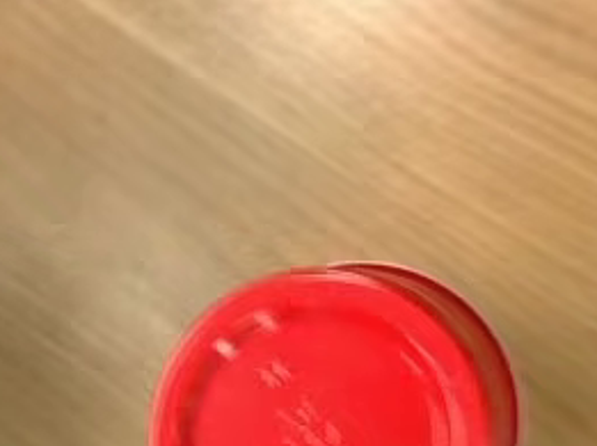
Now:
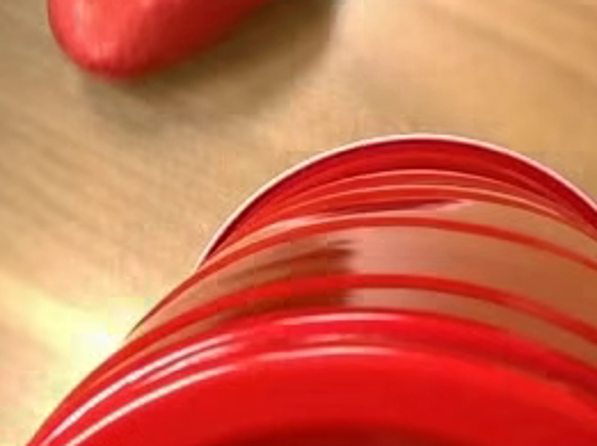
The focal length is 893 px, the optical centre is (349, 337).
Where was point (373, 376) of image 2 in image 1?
moved
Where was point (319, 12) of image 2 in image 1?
out of view
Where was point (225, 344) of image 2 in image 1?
moved
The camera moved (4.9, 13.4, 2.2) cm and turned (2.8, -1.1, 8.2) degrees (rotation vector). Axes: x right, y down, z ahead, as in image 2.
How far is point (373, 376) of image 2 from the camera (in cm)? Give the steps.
In image 1: it moved, so can't triangulate
Estimated depth ≈ 5.5 cm
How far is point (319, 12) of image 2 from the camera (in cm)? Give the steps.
In image 1: out of view, so can't triangulate
Estimated depth ≈ 24.4 cm
